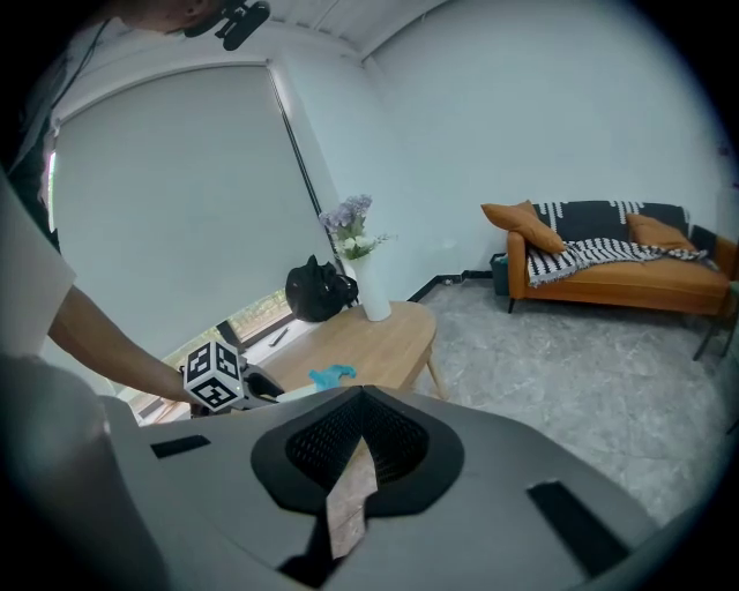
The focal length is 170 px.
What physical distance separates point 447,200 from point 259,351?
1949 mm

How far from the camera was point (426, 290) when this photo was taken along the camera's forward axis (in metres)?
1.734

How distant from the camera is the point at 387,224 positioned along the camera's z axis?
4.294 feet

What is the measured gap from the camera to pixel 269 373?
55.0 cm

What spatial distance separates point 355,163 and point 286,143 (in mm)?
528

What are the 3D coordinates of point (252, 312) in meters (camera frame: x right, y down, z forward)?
(-0.758, 0.090, 1.066)

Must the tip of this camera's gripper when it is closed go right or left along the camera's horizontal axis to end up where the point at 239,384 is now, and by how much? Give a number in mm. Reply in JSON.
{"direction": "left", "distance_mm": 179}

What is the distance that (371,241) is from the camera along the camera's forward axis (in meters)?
0.538

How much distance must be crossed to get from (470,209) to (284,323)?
1.824 metres

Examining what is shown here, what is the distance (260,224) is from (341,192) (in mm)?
549

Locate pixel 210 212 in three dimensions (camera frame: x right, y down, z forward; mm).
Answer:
(-869, -488, 739)

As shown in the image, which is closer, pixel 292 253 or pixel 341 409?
pixel 341 409

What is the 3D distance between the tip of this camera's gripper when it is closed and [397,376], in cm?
30.3

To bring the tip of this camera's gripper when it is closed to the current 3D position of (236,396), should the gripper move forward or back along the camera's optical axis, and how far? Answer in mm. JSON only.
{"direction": "forward", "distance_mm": 94}

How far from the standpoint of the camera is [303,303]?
0.941 meters

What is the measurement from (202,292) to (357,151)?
1.381 metres

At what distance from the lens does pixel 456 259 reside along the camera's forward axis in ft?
5.394

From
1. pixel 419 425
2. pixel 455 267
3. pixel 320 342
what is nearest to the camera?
pixel 419 425

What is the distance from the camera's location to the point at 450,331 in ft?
3.608

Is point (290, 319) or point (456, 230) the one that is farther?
point (456, 230)

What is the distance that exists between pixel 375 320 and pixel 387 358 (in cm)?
21.6

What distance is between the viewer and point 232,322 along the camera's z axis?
951 mm

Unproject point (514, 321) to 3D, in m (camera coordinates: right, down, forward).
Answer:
(0.970, 0.146, 0.923)

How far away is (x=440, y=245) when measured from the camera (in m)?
1.681

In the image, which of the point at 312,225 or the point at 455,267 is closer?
the point at 312,225

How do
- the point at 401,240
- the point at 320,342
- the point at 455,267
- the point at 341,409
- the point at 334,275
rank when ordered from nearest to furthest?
the point at 341,409 < the point at 320,342 < the point at 334,275 < the point at 401,240 < the point at 455,267

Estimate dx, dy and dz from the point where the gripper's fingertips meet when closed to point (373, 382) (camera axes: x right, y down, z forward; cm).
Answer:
(2.8, 14.0, 27.3)
